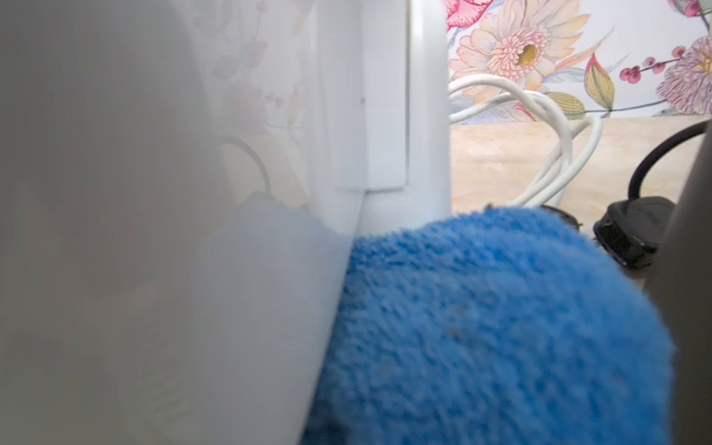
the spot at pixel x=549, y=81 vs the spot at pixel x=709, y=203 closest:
the spot at pixel x=709, y=203
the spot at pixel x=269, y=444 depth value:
61 millimeters
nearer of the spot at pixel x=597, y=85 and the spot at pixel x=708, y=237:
the spot at pixel x=708, y=237
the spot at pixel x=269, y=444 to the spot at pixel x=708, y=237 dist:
159 millimeters
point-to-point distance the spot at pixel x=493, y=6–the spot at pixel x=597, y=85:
145 millimeters
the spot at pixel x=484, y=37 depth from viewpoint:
508 millimeters
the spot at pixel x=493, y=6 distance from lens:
492 millimeters
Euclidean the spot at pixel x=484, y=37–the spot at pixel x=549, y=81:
91 millimeters
